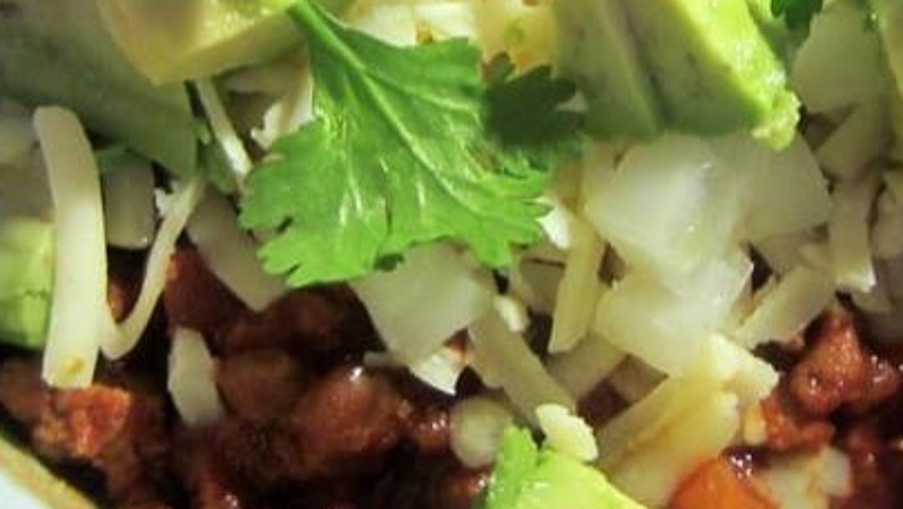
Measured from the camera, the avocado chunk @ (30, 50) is 8 inches away.
